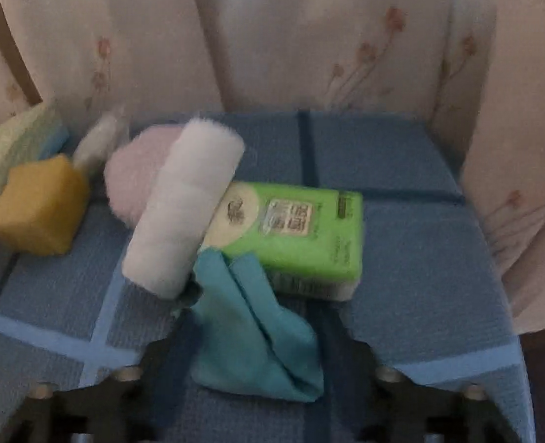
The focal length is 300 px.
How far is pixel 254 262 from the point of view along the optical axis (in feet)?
0.375

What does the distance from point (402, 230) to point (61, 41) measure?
12.23 inches

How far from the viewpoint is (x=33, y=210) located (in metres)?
0.135

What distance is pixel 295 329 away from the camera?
0.346 ft

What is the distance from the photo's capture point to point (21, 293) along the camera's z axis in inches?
5.52

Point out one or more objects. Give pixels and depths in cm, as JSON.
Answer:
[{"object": "folded teal cloth", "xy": [252, 341], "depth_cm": 10.5}, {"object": "yellow sponge", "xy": [37, 203], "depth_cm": 13.8}, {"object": "blue checked tablecloth", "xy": [424, 243], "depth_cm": 15.3}, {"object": "pink puff", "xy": [134, 173], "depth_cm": 16.0}, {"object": "rolled white towel", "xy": [183, 213], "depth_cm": 12.7}, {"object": "green tissue pack", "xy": [302, 228], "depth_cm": 13.0}]

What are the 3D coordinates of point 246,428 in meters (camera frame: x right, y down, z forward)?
(-0.009, 0.080, 0.098)

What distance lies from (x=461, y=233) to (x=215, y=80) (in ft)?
0.721

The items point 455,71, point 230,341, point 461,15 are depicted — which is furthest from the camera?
point 455,71

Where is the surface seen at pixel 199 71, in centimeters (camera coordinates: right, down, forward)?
(-5.9, -12.6, 22.7)

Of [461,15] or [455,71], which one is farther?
[455,71]

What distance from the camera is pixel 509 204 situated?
0.482ft

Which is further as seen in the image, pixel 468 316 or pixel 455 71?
pixel 455 71

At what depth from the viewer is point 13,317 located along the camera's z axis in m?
0.128

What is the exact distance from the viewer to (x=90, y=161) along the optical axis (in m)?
0.186

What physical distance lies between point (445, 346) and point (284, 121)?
0.201 meters

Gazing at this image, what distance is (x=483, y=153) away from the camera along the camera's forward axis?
16.2 cm

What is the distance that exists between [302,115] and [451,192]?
0.136 m
